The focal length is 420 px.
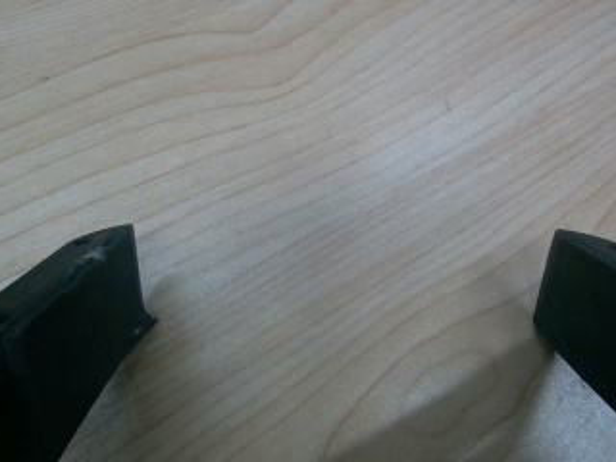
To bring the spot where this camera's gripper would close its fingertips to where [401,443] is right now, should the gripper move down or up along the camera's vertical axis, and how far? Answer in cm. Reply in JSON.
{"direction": "down", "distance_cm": 3.7}

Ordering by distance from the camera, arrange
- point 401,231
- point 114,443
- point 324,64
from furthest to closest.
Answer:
point 324,64, point 401,231, point 114,443

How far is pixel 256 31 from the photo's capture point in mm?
135

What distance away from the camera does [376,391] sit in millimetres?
91

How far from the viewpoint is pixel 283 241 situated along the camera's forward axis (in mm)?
106

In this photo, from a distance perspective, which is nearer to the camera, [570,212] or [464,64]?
[570,212]

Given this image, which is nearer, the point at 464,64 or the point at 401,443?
the point at 401,443

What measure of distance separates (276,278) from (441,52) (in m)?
0.090

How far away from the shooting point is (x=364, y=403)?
9.0cm

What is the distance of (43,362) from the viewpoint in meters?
0.058

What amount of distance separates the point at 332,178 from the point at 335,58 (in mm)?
44

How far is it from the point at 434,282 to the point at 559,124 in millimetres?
64

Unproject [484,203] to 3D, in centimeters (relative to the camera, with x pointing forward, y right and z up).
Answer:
(11.1, 4.6, 0.7)

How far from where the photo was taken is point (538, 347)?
9.6 centimetres

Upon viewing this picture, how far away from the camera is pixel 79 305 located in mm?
66

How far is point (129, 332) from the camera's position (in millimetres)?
81

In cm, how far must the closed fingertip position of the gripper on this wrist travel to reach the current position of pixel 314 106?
4.6

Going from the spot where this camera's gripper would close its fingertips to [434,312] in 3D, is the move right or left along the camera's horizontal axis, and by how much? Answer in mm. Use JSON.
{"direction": "right", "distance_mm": 22}

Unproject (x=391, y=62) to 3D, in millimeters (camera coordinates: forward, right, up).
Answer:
(131, 26, 53)

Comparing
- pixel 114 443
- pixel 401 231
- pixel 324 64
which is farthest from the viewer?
pixel 324 64

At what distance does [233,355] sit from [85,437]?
3.5cm

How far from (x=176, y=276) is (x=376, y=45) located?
9.4 centimetres

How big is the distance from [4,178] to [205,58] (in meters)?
0.067

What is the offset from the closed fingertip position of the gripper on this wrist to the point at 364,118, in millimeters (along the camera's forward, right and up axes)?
(8, 9, 40)

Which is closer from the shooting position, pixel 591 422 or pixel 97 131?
pixel 591 422

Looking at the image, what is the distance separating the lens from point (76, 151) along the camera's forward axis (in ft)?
0.380

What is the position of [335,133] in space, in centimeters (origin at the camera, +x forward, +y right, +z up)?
(11.9, 0.8, 2.8)
